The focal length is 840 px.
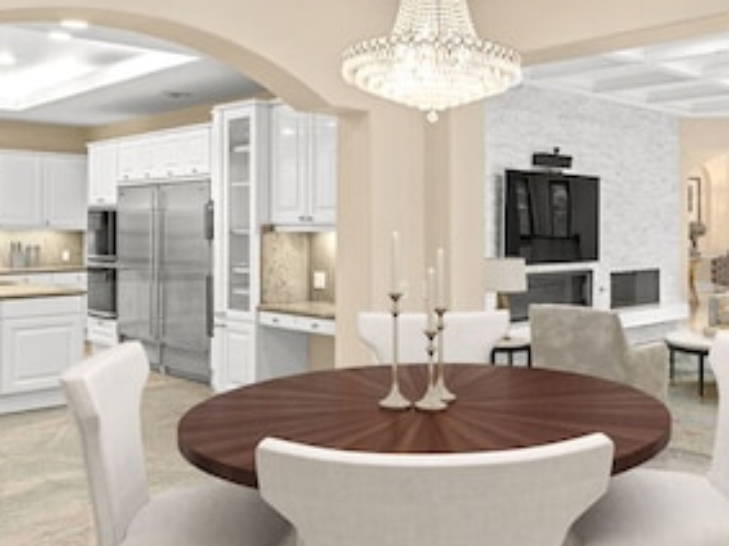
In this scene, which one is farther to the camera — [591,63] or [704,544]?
[591,63]

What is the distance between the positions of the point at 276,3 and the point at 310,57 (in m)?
0.32

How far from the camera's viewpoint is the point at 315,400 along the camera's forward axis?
268 centimetres

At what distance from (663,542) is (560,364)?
2386mm

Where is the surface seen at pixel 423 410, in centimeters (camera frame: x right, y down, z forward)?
(19, 42, 250)

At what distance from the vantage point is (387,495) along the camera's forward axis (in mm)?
1350

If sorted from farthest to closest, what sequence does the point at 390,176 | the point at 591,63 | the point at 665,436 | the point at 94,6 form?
the point at 591,63 > the point at 390,176 > the point at 94,6 > the point at 665,436

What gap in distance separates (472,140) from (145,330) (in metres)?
4.39

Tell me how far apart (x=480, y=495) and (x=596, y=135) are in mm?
7033

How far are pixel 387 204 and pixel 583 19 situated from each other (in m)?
1.48

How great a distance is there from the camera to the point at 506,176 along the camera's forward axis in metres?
6.93

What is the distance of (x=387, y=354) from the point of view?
12.2ft

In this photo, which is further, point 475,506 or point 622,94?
point 622,94

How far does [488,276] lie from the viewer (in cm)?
574

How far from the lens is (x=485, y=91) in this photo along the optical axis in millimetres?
3120

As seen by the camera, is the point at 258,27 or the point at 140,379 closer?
the point at 140,379

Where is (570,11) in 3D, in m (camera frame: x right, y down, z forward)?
(1.09, -1.36, 4.36)

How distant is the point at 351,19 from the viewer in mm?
4766

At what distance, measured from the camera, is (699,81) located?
713cm

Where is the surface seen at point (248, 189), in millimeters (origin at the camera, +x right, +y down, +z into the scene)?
(-878, -642, 6667)

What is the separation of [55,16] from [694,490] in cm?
331

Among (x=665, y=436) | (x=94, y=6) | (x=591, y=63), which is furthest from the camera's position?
(x=591, y=63)

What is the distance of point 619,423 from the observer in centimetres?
225
